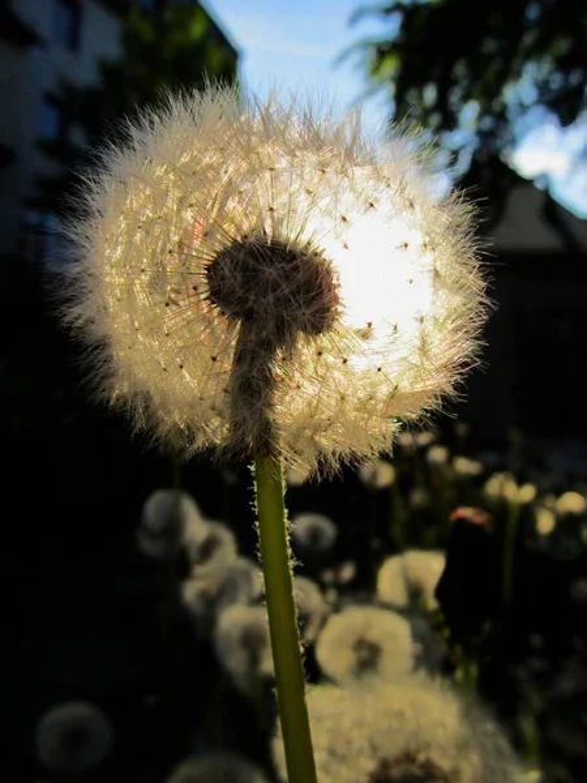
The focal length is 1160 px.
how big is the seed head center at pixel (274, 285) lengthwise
0.014 m
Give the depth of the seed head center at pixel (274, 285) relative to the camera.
0.115 m
